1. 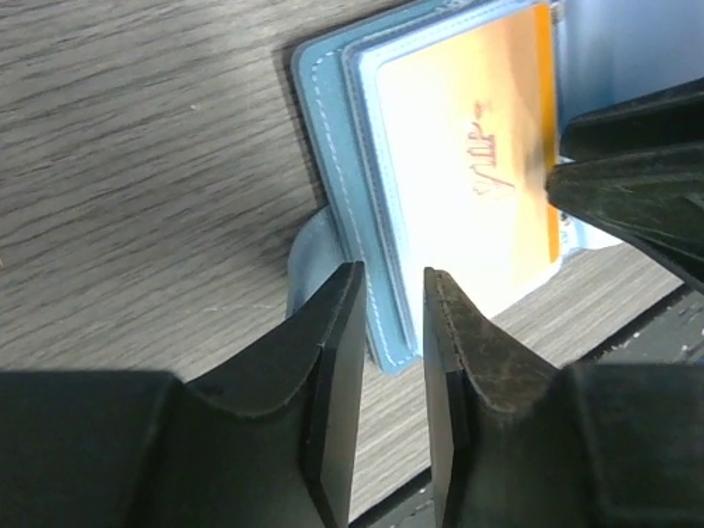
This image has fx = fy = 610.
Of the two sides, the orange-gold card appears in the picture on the right.
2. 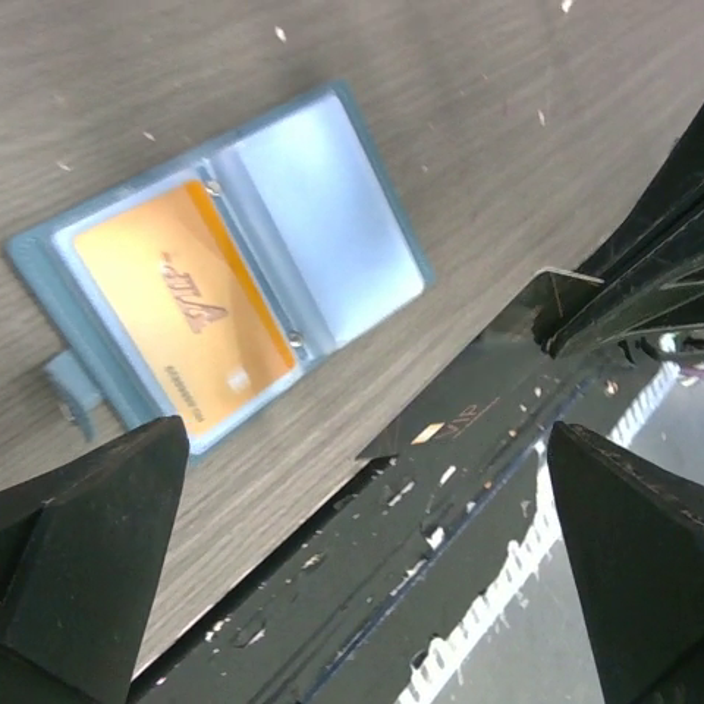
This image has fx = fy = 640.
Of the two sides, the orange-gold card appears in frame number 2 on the left.
